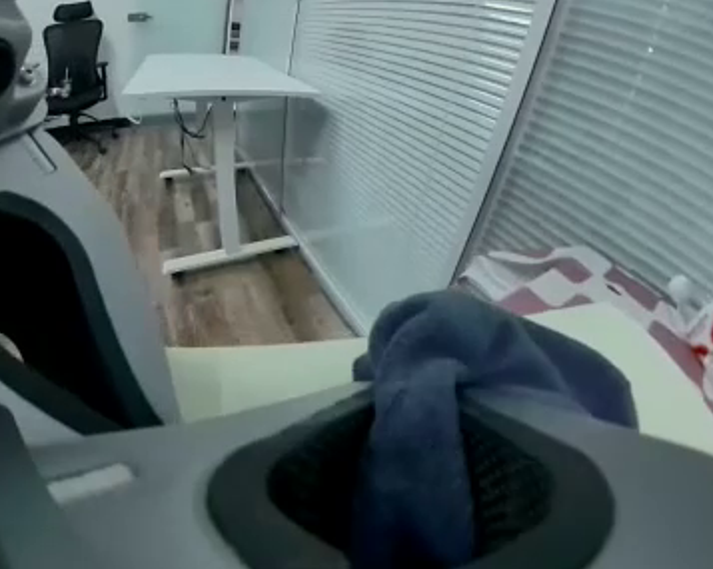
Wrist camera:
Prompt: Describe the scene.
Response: A dark blue cloth hangs over a grey gripper part with a dark oval opening, above a pale yellow surface. A red and white checkered fabric lies to the right, beside windows with closed blinds. In the background are a white table, a black office chair and a wood-look floor.

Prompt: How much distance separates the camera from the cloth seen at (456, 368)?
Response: The camera is 10.1cm from the cloth seen at (456, 368).

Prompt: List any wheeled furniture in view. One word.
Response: Chair

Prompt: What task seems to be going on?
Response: Handling a dark blue cloth

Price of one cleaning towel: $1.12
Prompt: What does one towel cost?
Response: $1.12

